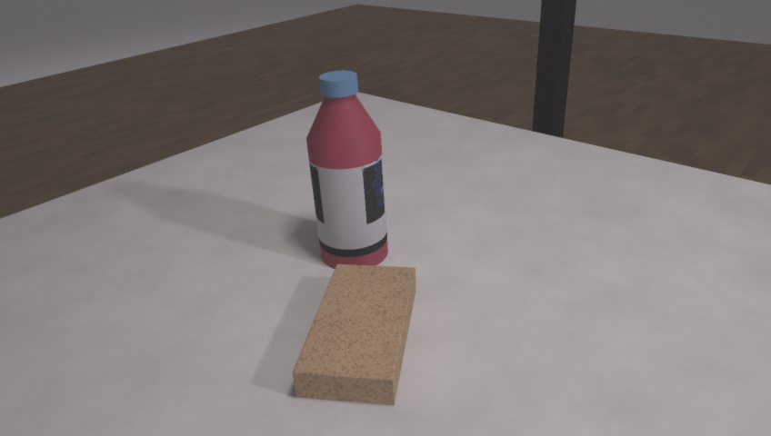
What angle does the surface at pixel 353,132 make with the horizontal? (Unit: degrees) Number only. 61
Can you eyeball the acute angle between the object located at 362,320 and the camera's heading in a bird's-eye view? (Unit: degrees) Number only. 11
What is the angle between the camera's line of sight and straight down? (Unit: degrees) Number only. 61
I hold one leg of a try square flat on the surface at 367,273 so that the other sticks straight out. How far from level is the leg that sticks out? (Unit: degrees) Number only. 90
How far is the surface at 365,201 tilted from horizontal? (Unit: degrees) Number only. 90
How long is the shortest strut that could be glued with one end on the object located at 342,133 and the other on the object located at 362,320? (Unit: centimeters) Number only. 2.3
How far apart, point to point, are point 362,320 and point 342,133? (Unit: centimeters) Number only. 14.5
